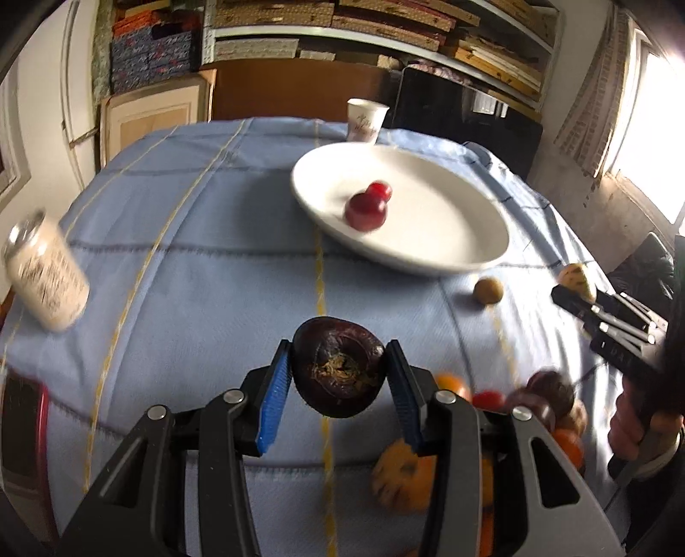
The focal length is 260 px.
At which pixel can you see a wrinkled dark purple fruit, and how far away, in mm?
[338, 373], 104 mm

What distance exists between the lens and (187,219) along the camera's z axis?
0.235 m

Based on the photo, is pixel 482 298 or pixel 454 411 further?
pixel 482 298

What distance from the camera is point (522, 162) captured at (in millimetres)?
1201

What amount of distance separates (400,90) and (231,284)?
1.213 metres

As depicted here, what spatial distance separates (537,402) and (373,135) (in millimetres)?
464

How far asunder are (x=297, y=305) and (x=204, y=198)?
183 mm

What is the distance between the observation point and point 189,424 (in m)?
0.064

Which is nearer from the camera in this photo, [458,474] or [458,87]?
[458,474]

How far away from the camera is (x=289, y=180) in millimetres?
311

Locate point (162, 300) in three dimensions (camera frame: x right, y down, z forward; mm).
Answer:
(-137, 13, 171)

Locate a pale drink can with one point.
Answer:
[45, 279]

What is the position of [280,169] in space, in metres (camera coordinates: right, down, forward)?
(-0.079, -0.155, 0.330)

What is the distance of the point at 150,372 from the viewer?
134 mm

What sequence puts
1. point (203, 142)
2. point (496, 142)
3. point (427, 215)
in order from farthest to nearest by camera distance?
point (496, 142)
point (203, 142)
point (427, 215)

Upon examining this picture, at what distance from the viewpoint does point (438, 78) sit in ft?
2.928

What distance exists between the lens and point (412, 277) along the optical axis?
227mm

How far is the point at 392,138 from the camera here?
49.7 cm

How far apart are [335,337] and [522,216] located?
0.423 meters
